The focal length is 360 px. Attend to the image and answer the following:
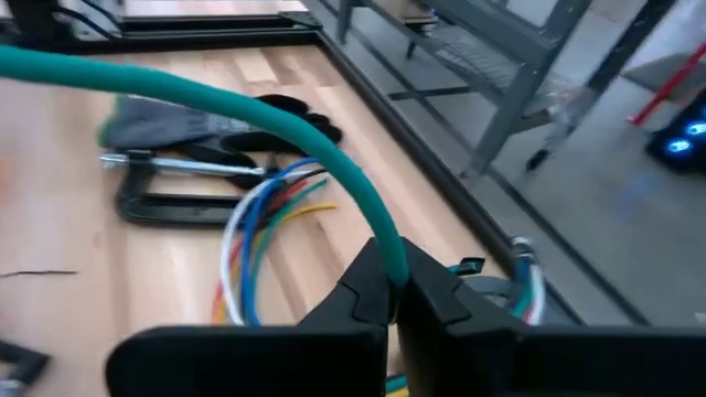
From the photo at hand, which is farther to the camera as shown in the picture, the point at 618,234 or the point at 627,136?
the point at 627,136

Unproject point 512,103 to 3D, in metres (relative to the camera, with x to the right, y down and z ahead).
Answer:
(0.567, -0.328, 1.248)

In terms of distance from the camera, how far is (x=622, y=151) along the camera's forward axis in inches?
85.00

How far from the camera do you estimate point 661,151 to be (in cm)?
214.7

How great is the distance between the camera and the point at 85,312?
254 millimetres

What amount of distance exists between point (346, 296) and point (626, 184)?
239.2cm

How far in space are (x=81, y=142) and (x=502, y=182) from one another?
5.601 feet

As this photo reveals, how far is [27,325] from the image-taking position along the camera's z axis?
242 millimetres

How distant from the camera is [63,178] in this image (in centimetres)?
33.1

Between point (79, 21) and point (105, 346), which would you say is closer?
point (105, 346)

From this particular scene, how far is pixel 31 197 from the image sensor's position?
1.019 ft

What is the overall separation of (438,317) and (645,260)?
6.483 ft

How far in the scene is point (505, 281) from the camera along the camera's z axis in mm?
241

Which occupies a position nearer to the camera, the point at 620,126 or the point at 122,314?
the point at 122,314

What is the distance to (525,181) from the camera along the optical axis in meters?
1.78

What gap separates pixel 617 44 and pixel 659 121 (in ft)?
4.81

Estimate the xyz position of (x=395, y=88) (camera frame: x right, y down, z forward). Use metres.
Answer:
(0.271, -0.658, 2.183)

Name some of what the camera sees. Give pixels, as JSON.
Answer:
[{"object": "cords", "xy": [259, 225]}, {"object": "green cord", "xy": [221, 102]}]
